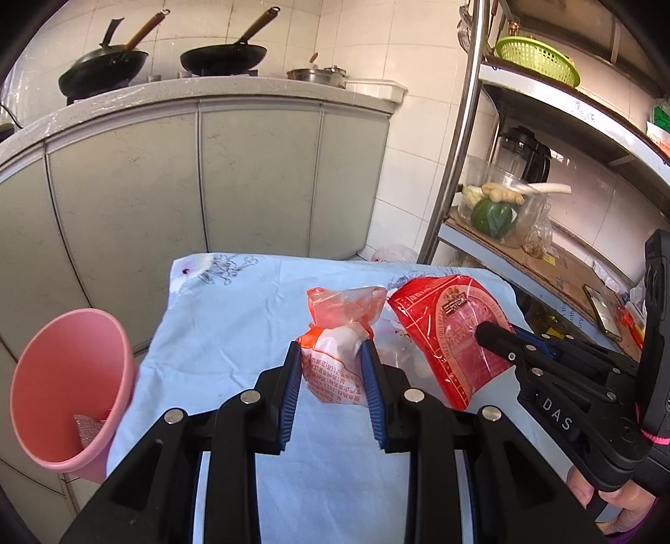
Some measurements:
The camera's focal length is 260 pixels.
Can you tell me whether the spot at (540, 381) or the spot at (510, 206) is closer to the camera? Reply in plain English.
Between the spot at (540, 381) and the spot at (510, 206), the lens is nearest to the spot at (540, 381).
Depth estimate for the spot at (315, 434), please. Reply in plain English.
The depth of the spot at (315, 434) is 0.192 m.
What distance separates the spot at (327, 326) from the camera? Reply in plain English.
Seen from the camera, the spot at (327, 326) lies at a depth of 0.123 m.
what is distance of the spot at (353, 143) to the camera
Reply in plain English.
The photo places the spot at (353, 143) at a depth of 0.851 m.
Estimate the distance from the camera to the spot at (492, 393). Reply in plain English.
In this image, the depth of the spot at (492, 393) is roughly 0.237 m.
